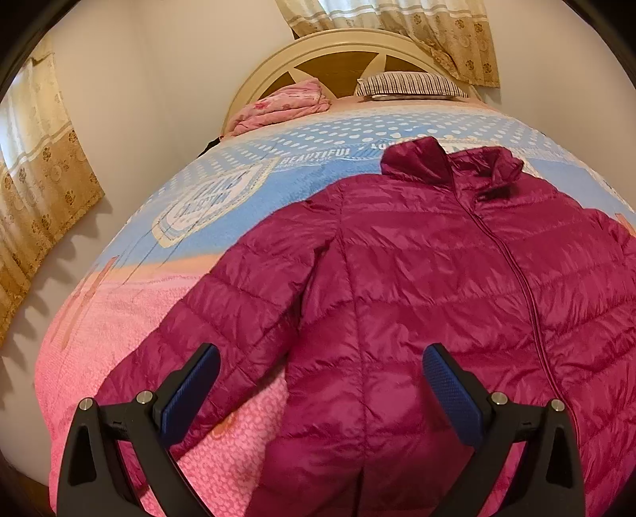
[INFO] the magenta quilted puffer jacket at column 437, row 278 distance to camera: 17.1cm.
[INFO] distance from camera to the folded pink blanket at column 282, row 103: 101.0cm.
[INFO] distance between the folded pink blanket at column 282, row 103 and the striped pillow at column 409, row 85: 66.6cm.
[INFO] depth to the striped pillow at column 409, row 85: 92.2cm.
[INFO] camera depth of pixel column 419, row 92: 92.4cm.
[INFO] pixel column 233, row 423/pixel column 227, row 138 farther from lens: Pixel column 227, row 138.
